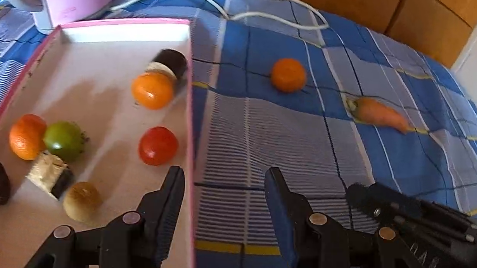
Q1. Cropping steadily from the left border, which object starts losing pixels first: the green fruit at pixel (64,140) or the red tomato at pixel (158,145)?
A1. The green fruit

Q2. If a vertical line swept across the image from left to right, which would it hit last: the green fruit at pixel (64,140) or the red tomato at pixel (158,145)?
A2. The red tomato

